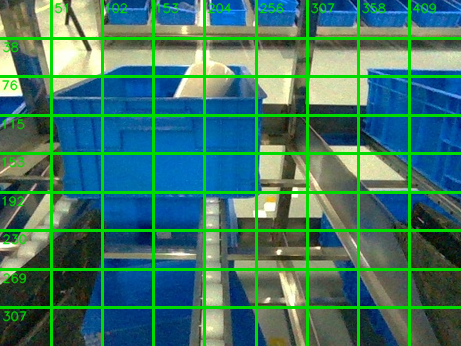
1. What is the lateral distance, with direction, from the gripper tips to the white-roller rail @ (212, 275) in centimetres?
2.1 centimetres left.
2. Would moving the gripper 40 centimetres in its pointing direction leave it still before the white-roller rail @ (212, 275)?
Nope.
